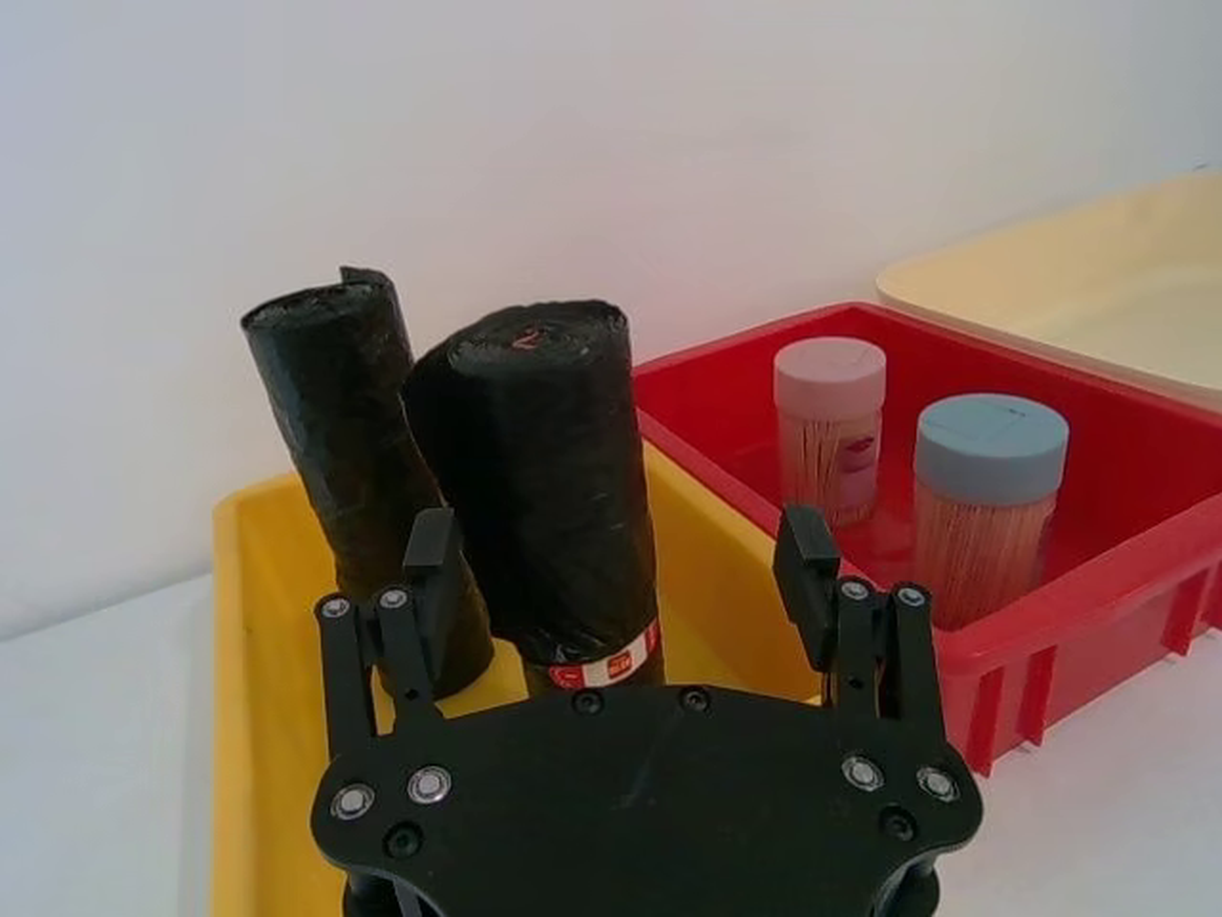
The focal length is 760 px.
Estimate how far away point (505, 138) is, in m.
0.400
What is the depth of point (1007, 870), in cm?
21.7
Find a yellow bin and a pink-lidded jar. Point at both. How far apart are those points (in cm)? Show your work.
Yellow bin: pixel (732, 639), depth ≈ 28.2 cm
Pink-lidded jar: pixel (829, 381), depth ≈ 31.8 cm
Gap in the image plane ≈ 11.0 cm
Depth gap = 31.8 - 28.2 = 3.6 cm
Total distance = sqrt(gap in the image plane^2 + depth gap^2) = sqrt(11.0^2 + 3.6^2) = 11.6 cm
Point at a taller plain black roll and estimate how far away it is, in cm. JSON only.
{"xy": [520, 405], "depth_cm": 17.0}
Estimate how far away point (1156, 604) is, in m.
0.254
